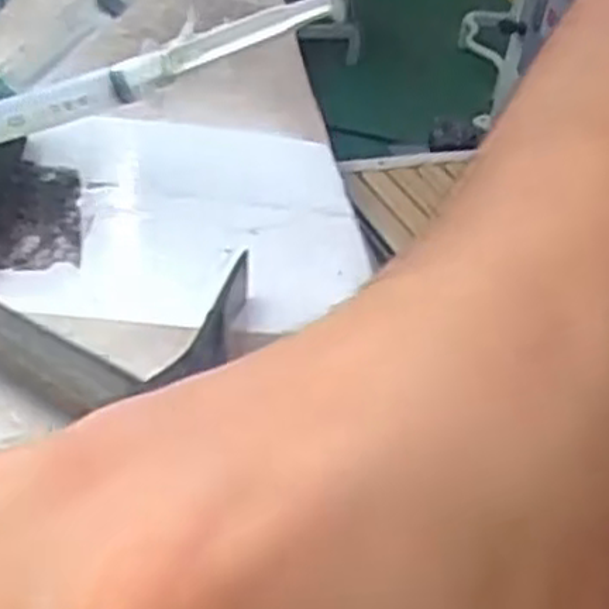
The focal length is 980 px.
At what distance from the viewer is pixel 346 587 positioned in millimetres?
123

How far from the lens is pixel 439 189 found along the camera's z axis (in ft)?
3.598

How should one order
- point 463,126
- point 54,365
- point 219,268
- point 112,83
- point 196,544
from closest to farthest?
1. point 196,544
2. point 54,365
3. point 112,83
4. point 219,268
5. point 463,126

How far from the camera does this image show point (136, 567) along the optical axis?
0.119 metres

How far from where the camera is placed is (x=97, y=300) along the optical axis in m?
0.379

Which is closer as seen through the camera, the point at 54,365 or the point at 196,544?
the point at 196,544

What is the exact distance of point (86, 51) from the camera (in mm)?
416

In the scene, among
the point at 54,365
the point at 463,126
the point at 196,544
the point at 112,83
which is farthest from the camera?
the point at 463,126

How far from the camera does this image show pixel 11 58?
0.441 m

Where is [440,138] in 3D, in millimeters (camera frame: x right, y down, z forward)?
(282, -345, 2073)

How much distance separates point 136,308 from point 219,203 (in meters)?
0.096

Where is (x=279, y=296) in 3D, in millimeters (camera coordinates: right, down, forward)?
(-10, -3, 398)

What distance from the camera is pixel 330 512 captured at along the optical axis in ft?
0.417

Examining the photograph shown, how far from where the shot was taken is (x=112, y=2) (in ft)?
1.314

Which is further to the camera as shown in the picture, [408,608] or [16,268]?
[16,268]

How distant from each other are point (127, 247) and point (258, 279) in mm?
60

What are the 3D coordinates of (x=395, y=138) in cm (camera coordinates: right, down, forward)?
(19.6, -36.0, 215.8)

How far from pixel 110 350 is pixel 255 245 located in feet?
0.322

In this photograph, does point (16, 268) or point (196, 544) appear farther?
point (16, 268)

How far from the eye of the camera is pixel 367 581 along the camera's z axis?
0.125m

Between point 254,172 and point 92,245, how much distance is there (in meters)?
0.105

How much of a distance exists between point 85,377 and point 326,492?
201mm
